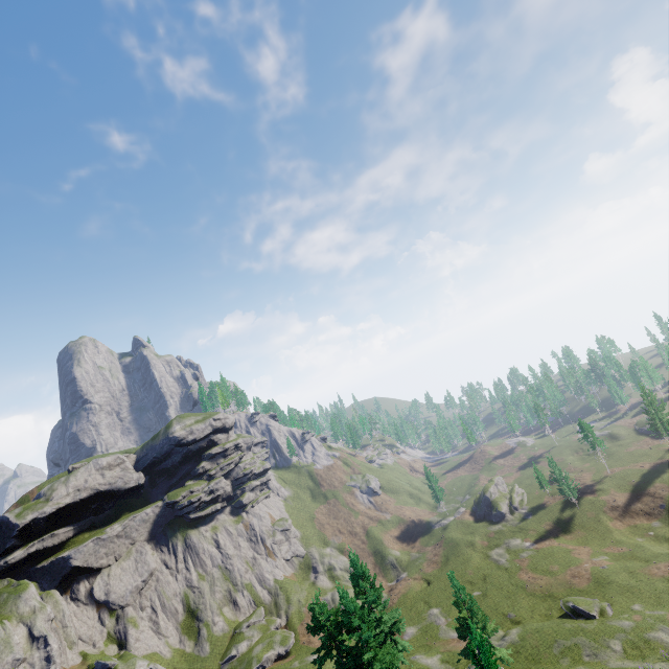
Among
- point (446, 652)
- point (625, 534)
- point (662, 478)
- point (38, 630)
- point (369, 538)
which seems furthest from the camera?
point (369, 538)

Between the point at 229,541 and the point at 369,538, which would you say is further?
the point at 369,538

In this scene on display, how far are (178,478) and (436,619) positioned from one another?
189 ft

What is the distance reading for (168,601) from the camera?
2339 inches

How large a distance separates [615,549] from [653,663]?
2802 cm

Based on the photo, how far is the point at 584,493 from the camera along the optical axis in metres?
67.4

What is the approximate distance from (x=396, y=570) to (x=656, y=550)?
145ft

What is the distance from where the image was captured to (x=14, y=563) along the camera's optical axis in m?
55.1

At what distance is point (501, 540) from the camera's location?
65.1m

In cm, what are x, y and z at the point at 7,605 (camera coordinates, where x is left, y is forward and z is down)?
(4691, 4803, 3895)

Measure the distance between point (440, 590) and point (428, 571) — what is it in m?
7.39

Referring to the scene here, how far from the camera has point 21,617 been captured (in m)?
47.0

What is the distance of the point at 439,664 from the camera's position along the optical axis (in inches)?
1596

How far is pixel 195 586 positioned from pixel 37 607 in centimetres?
2325

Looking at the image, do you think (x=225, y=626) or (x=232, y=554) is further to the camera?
(x=232, y=554)

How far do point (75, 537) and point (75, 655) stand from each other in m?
18.9

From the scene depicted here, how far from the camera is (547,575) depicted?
5091 centimetres

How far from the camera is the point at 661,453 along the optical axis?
7125 centimetres

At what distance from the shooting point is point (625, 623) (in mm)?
36062

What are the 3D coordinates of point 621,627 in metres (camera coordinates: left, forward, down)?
(-30.56, 35.62, 31.23)

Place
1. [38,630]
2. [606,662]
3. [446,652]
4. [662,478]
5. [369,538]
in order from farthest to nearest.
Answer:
[369,538]
[662,478]
[38,630]
[446,652]
[606,662]

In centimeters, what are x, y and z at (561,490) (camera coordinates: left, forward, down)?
(-4426, 6512, 3043)
